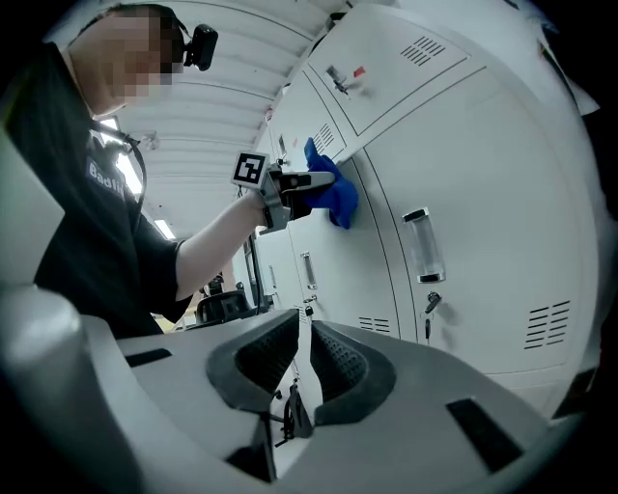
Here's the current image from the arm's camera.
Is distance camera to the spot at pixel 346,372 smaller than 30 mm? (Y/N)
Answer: N.
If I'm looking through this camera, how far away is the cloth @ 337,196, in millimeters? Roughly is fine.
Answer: 270 mm.
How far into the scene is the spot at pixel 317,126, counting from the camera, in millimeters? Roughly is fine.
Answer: 329 mm.
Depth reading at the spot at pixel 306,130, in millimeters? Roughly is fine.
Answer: 364 mm.
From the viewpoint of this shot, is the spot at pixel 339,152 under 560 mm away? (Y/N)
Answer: Y.
